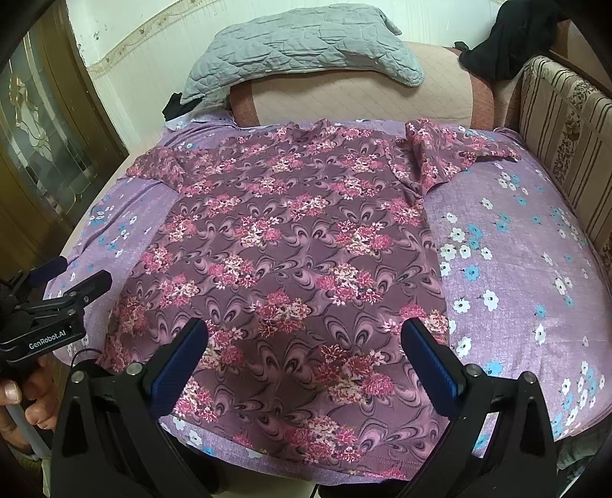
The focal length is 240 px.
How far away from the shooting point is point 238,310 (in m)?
0.255

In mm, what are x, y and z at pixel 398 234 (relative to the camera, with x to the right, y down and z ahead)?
(121, -24, 284)

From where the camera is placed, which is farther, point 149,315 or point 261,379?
point 149,315

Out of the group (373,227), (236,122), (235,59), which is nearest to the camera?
(373,227)

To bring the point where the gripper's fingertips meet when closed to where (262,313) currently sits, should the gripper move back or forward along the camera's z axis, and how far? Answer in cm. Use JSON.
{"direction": "forward", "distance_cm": 11.9}

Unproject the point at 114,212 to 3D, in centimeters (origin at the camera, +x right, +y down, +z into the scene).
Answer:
(-49.2, -10.5, 46.3)

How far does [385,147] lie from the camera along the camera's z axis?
1.230 feet

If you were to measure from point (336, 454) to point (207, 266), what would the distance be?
271 mm

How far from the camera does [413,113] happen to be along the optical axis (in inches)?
19.13

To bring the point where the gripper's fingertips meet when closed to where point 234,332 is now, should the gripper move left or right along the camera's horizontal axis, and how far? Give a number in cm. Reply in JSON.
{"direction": "left", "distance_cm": 7.6}

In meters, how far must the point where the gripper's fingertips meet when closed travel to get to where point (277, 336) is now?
0.115

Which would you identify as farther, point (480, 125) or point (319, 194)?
point (480, 125)

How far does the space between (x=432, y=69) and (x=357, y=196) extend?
451 mm

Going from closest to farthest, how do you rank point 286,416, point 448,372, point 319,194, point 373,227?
point 448,372 < point 286,416 < point 373,227 < point 319,194

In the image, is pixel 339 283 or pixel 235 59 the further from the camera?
pixel 235 59

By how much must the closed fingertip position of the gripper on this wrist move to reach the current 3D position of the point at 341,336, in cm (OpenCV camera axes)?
(3.7, 4.6, 9.5)

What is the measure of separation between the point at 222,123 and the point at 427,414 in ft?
2.653

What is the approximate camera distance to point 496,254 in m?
0.239

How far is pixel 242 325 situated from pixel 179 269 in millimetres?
135

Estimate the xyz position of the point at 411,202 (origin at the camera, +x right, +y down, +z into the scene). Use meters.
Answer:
(0.154, -0.072, 0.308)

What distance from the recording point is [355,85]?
0.473 meters

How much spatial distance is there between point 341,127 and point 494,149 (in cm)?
34.1

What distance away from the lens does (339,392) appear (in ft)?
0.642

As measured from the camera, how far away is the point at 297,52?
393 millimetres

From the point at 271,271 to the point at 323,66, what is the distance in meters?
0.485

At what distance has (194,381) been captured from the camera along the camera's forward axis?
210mm

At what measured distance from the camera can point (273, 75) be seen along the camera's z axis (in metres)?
0.496
